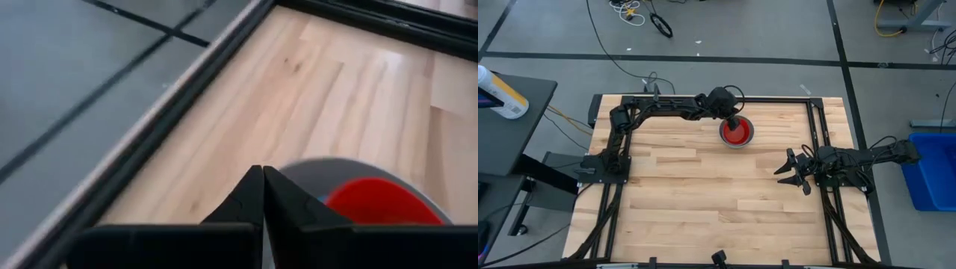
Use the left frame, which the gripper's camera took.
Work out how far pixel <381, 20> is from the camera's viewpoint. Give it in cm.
35.8

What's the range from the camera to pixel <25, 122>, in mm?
1301

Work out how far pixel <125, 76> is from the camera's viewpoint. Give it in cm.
150.9

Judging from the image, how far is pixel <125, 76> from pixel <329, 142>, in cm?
154.5

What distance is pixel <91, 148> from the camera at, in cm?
123.3

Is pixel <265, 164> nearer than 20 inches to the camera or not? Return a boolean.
true

